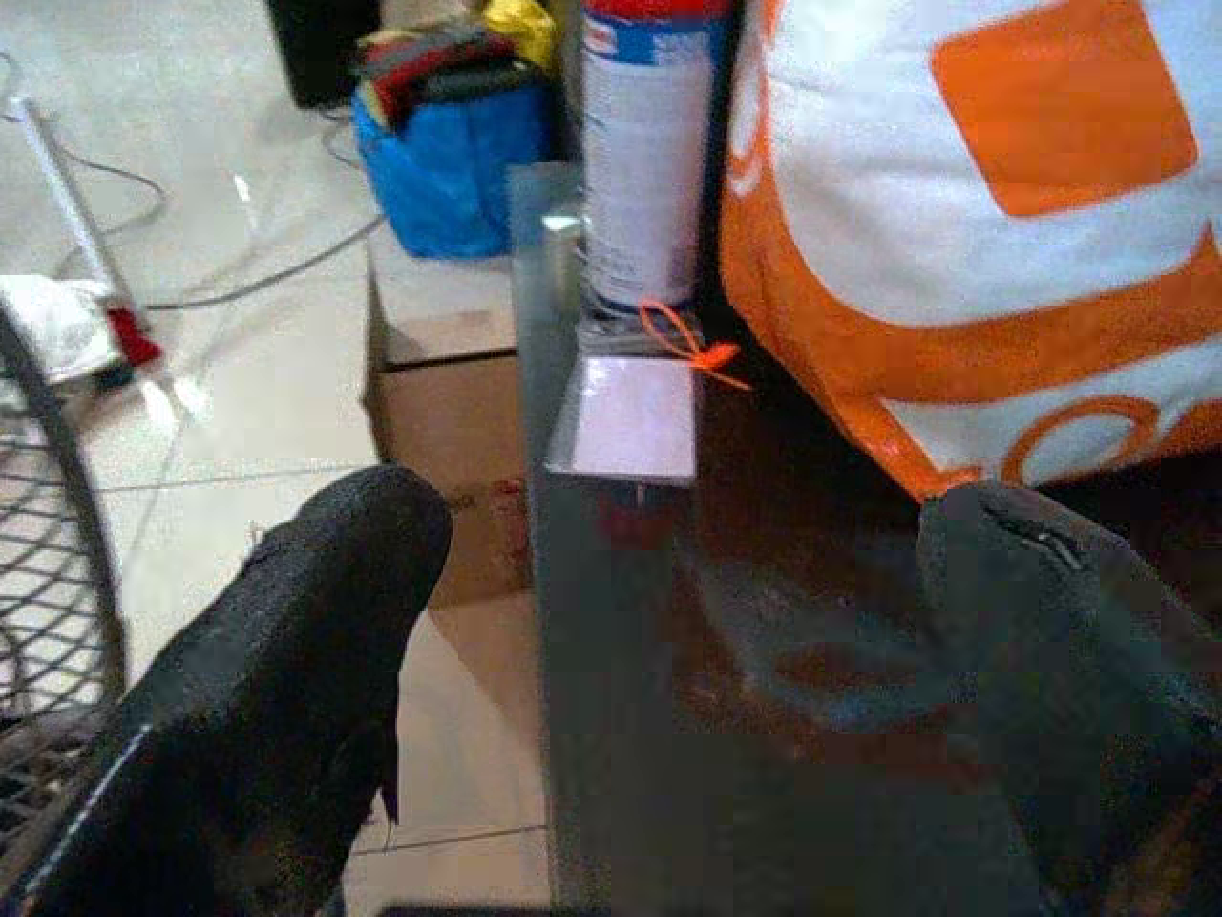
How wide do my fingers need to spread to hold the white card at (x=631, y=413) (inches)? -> About 2.1 in.
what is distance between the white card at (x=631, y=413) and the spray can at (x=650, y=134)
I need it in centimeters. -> About 12.7 cm.
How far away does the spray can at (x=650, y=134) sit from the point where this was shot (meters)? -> About 0.345 m.
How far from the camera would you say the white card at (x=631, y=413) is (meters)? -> About 0.363 m.
